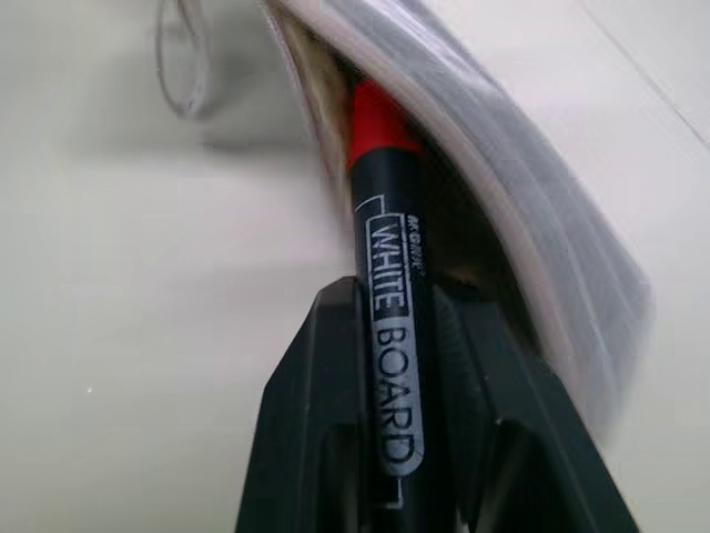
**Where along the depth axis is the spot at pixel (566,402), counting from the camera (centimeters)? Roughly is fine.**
6 cm.

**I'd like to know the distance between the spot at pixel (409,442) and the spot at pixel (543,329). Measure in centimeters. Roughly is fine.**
That's roughly 4 cm.

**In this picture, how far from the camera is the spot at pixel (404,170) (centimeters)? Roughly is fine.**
Somewhere near 9 cm.

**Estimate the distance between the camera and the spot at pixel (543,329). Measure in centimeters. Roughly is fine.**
The depth is 9 cm.

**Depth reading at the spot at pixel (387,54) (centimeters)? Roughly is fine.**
9 cm.

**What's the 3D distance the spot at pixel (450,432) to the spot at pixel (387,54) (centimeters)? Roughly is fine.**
About 7 cm.

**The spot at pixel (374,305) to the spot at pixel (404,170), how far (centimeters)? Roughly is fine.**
Around 3 cm.

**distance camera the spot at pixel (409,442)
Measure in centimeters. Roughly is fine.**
That's 7 cm.

